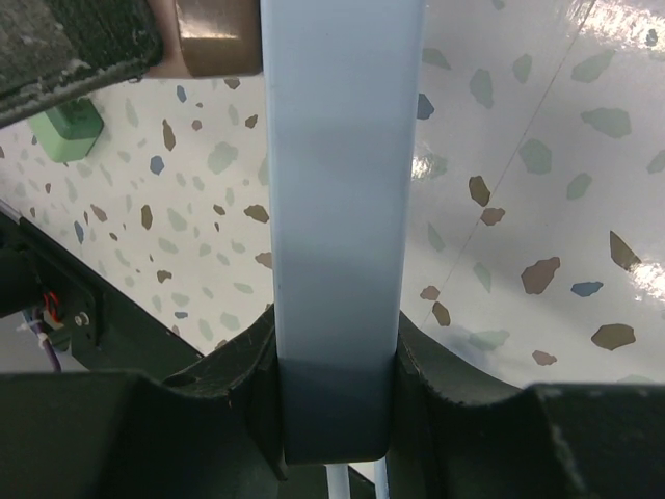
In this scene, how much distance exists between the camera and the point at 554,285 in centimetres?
17.9

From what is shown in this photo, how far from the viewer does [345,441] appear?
103 mm

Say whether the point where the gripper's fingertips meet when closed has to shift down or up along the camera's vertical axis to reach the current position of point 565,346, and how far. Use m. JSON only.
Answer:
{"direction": "down", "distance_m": 0.024}

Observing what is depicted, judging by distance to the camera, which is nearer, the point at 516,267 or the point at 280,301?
the point at 280,301

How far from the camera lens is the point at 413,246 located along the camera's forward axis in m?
0.207

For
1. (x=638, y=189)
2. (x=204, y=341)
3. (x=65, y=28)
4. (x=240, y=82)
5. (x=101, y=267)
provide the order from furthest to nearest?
(x=101, y=267) > (x=204, y=341) > (x=240, y=82) > (x=638, y=189) > (x=65, y=28)

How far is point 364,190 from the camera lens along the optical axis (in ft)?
0.253

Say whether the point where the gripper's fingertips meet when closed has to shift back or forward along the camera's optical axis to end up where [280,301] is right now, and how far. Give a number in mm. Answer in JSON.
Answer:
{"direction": "back", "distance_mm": 63}

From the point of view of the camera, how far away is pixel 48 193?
1.198ft

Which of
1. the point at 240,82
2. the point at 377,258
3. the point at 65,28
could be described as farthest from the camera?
the point at 240,82

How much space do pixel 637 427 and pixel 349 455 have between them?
3.37 inches

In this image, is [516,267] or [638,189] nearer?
[638,189]

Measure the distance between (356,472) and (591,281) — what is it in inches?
7.99

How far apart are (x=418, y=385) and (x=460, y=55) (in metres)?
0.142

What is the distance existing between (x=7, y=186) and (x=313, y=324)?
0.455 m

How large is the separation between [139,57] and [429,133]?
141mm

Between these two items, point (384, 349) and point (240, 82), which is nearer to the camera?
point (384, 349)

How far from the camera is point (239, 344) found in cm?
9.8

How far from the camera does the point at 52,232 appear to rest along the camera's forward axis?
384mm

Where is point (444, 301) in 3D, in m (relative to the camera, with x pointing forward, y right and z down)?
(0.208, 0.053, 0.024)

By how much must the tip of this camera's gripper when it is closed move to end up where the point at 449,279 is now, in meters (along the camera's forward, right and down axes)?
(0.053, 0.055, -0.006)

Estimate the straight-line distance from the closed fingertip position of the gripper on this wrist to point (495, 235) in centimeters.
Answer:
8.4

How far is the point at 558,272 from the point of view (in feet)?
0.579

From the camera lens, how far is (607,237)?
0.536 ft

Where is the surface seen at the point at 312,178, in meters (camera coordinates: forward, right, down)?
(0.077, -0.005, -0.015)

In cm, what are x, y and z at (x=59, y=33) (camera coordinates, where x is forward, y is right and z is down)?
(6.0, -4.2, -3.3)

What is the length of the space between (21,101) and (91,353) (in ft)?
1.410
